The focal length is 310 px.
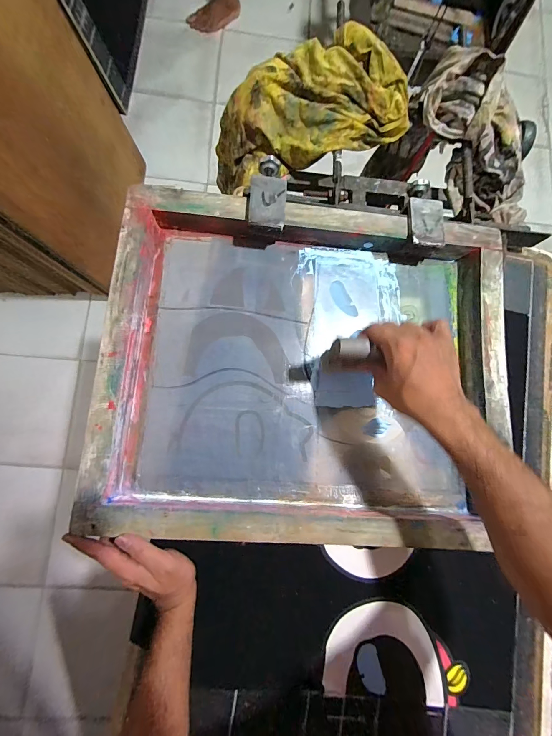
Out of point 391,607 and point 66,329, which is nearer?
point 391,607

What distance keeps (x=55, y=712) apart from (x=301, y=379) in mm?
1517

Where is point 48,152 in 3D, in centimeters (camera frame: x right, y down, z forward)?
(-61.0, -57.9, 83.0)

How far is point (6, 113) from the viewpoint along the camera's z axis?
705 millimetres

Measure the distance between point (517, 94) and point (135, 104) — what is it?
1.84m

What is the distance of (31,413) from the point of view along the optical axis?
1.21m

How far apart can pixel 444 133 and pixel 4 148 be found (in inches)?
36.45

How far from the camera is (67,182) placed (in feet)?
2.96

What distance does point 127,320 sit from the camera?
0.42 m

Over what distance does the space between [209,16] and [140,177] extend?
90.8 centimetres

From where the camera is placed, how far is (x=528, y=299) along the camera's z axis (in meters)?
0.53

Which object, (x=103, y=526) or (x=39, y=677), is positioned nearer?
(x=103, y=526)

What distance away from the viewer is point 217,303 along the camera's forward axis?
473 mm

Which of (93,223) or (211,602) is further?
(93,223)

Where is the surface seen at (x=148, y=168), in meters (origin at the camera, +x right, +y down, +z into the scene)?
(-0.544, -0.849, 1.313)

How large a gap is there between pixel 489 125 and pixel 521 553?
0.61m

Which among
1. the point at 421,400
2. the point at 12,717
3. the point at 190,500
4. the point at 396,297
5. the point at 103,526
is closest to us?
the point at 421,400

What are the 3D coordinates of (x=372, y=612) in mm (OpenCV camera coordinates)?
(139, 352, 444)

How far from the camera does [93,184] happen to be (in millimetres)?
999

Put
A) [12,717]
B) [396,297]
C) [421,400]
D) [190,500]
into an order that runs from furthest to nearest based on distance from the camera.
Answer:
[12,717]
[396,297]
[190,500]
[421,400]

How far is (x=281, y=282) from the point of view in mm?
486

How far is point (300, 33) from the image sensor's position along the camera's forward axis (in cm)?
153.8

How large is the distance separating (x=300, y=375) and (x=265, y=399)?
63 millimetres
